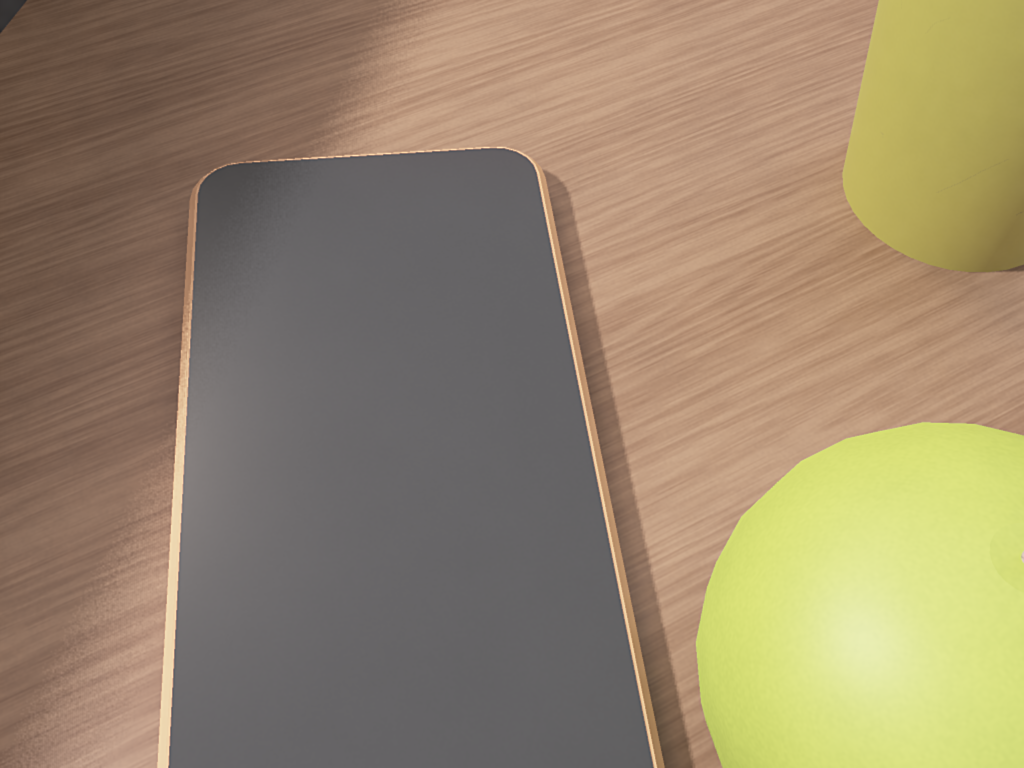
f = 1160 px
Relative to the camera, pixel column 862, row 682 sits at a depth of 0.138 m.
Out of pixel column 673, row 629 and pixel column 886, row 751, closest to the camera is pixel column 886, row 751.
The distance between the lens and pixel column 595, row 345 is 0.239 m.
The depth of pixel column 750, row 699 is 0.150 m.
